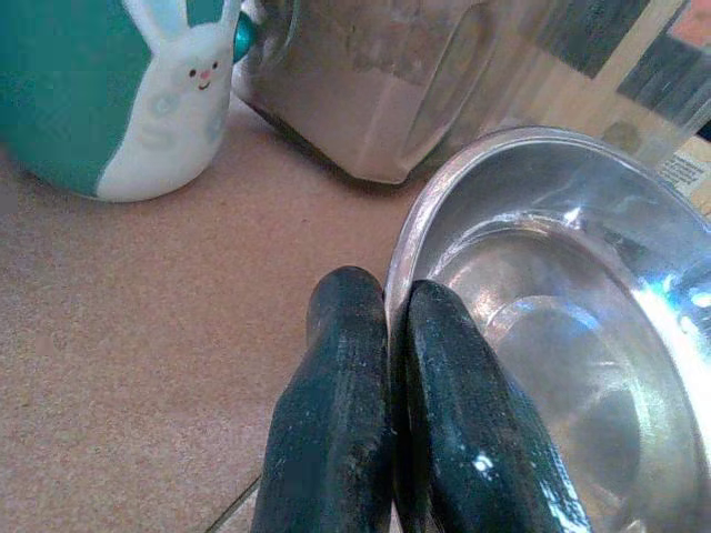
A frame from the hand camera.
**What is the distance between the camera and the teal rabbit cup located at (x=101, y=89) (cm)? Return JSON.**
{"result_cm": 12.9}

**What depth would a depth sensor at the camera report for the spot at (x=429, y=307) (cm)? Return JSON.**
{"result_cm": 8.1}

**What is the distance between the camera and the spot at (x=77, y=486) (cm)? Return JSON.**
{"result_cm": 10.8}

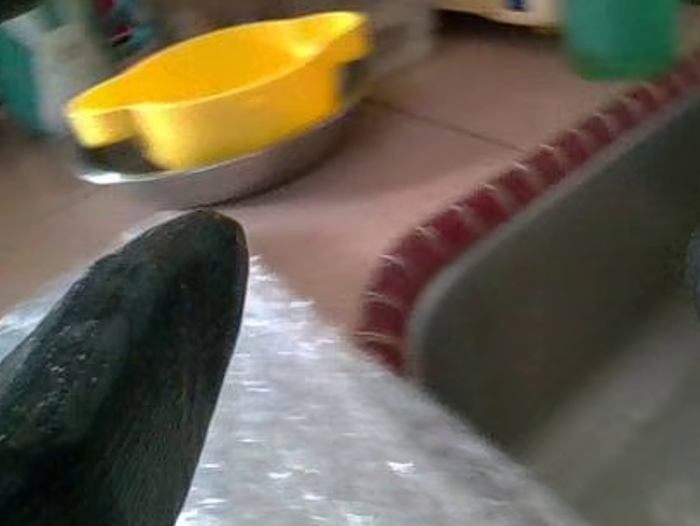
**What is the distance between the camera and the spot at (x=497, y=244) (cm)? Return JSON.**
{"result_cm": 27.4}

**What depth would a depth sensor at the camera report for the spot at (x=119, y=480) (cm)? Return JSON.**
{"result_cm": 6.7}

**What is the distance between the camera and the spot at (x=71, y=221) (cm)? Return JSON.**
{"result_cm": 38.0}

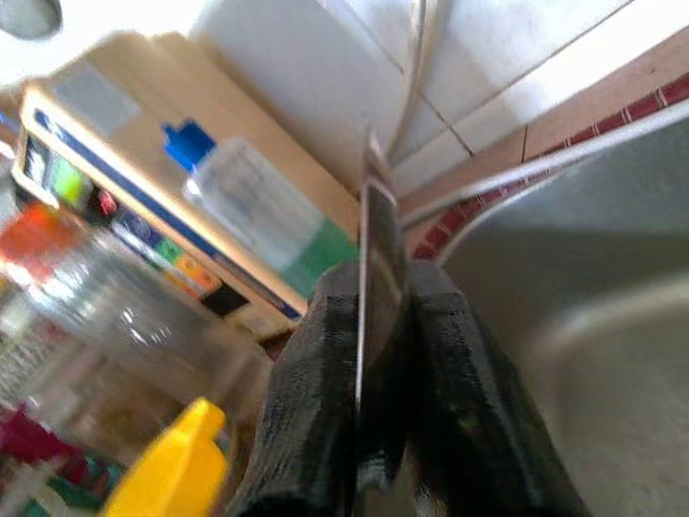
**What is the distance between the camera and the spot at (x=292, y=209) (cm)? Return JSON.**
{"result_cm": 29.6}

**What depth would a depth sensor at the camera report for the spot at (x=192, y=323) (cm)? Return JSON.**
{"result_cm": 38.4}

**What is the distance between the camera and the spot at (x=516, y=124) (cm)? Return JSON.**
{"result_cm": 36.3}

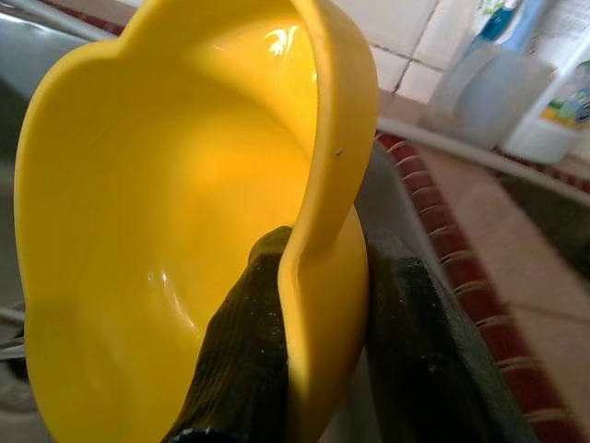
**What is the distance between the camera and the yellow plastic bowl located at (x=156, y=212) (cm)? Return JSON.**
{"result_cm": 14.3}

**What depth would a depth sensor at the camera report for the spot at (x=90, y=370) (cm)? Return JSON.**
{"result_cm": 14.3}

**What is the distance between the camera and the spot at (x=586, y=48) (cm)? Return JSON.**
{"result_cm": 27.7}

